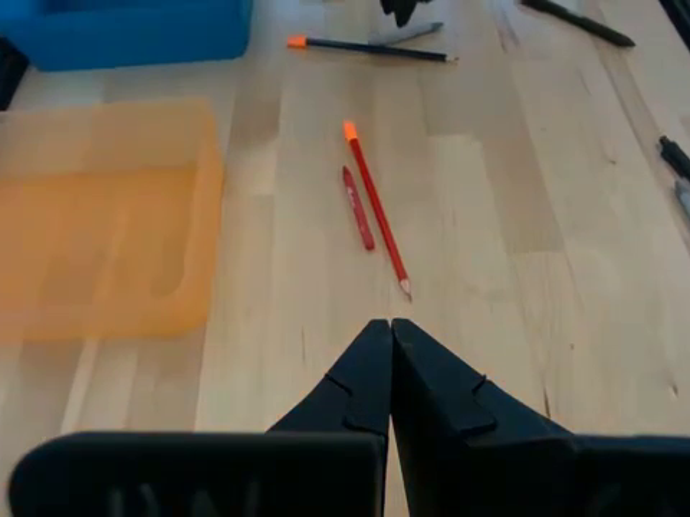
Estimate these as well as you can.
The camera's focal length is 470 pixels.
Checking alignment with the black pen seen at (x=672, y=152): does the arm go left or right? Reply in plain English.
The black pen seen at (x=672, y=152) lies to the gripper's right.
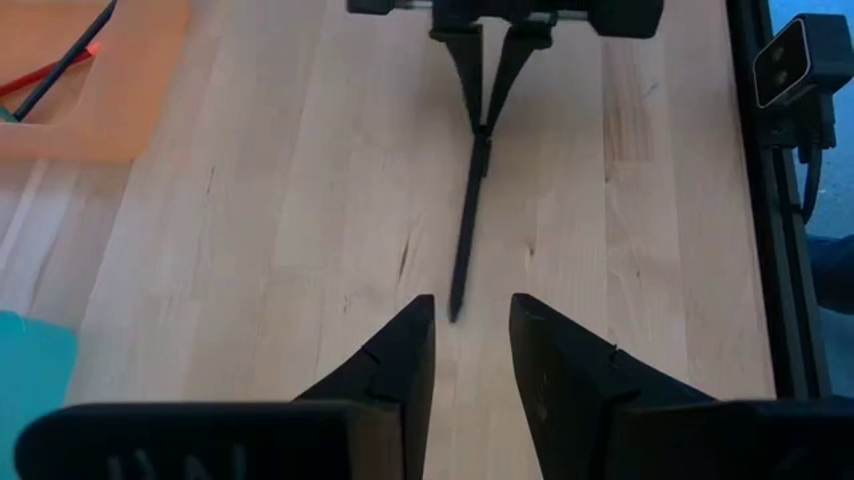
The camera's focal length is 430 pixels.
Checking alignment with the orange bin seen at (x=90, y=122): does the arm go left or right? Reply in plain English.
The orange bin seen at (x=90, y=122) lies to the gripper's left.
